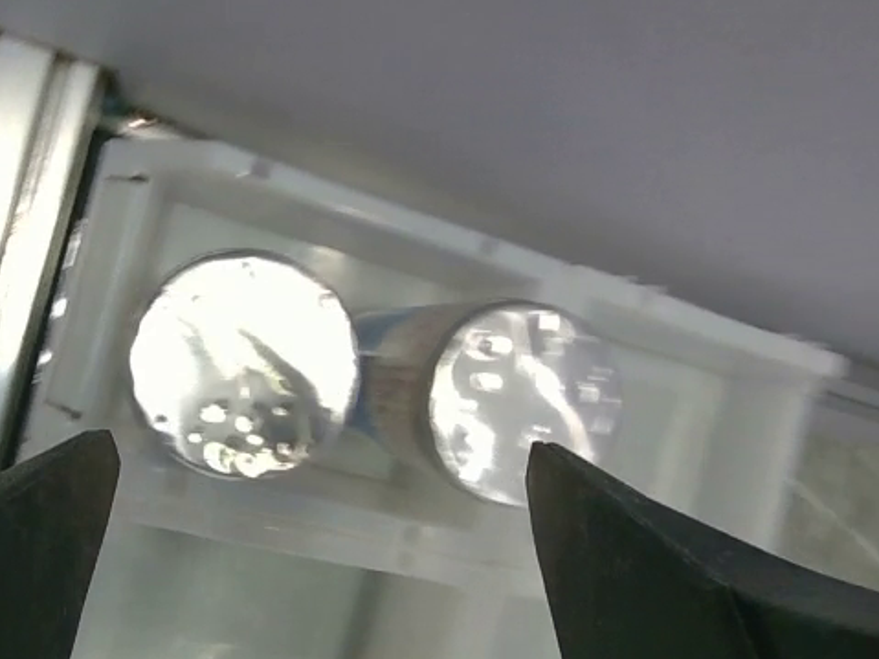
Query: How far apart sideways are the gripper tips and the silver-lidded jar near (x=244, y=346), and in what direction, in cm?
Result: Left by 2.0 cm.
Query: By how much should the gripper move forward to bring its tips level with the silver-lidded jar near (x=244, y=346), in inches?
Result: Approx. 1.4 in.
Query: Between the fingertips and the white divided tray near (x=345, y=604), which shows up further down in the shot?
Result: The white divided tray near (x=345, y=604).
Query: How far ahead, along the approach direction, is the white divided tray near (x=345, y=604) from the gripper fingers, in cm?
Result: Approx. 5.0 cm.
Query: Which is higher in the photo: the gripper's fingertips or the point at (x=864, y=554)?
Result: The gripper's fingertips.
